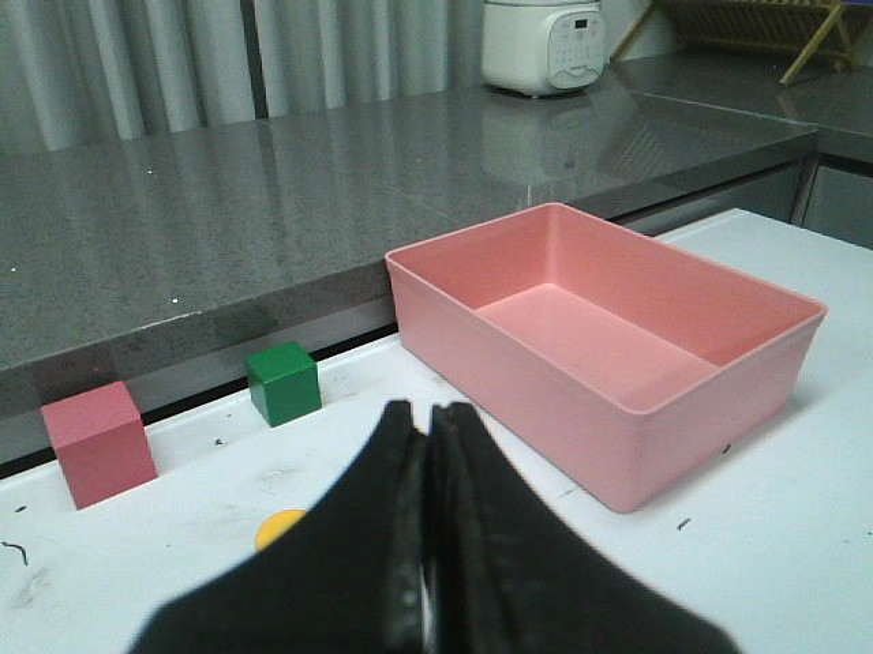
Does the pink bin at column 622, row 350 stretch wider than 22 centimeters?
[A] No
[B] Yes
B

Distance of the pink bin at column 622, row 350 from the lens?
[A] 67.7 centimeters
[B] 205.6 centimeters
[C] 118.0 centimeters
A

